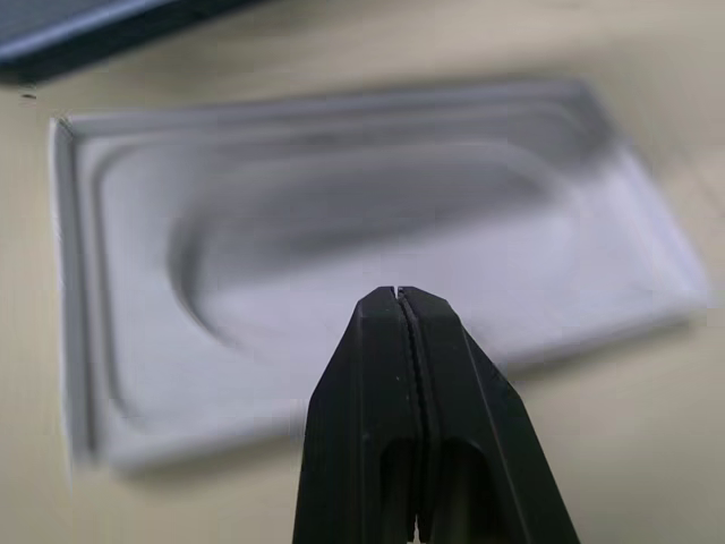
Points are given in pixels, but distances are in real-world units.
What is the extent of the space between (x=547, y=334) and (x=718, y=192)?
117mm

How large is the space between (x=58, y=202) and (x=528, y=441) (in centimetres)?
13.2

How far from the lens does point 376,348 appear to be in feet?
0.229

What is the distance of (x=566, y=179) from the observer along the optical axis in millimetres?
158

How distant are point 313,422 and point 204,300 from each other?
6.4 cm

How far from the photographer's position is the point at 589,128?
0.174 metres

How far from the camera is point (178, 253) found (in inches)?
4.65

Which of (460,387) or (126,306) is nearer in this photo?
(460,387)

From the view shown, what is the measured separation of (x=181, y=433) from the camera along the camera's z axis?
0.101 meters

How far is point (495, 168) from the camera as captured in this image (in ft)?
0.519

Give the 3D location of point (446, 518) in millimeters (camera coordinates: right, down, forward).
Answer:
(12, 33, 60)

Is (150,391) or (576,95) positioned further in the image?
(576,95)

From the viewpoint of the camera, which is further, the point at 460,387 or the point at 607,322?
the point at 607,322

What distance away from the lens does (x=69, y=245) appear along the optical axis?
121 mm

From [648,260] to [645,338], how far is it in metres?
0.029

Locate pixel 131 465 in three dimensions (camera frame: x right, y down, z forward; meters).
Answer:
(-0.051, 0.044, 0.100)

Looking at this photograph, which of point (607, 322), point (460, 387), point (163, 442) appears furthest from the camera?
point (607, 322)

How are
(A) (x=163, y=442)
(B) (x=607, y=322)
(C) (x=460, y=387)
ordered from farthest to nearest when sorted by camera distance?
(B) (x=607, y=322), (A) (x=163, y=442), (C) (x=460, y=387)

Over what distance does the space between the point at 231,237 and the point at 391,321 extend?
0.067m

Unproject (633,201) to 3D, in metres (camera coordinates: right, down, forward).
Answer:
(0.103, -0.026, 0.165)

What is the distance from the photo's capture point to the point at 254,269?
0.403ft

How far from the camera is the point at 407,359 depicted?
6.9cm

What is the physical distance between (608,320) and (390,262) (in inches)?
2.96
